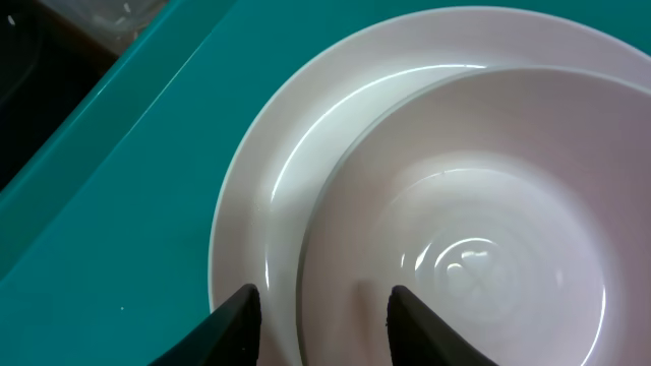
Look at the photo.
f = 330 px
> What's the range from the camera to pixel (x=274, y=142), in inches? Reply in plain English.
The distance between the lens and pixel (x=274, y=142) is 5.0 in.
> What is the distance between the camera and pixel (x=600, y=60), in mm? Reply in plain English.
From the lens, pixel (x=600, y=60) is about 124 mm away.
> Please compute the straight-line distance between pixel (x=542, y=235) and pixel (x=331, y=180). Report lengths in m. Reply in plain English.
Pixel (x=331, y=180) lies at a distance from pixel (x=542, y=235) of about 0.083 m.
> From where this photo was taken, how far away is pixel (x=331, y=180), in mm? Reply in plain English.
The z-distance from the camera to pixel (x=331, y=180) is 125 mm.
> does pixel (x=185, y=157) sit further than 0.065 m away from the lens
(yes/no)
yes
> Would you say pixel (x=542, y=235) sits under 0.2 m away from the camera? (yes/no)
yes
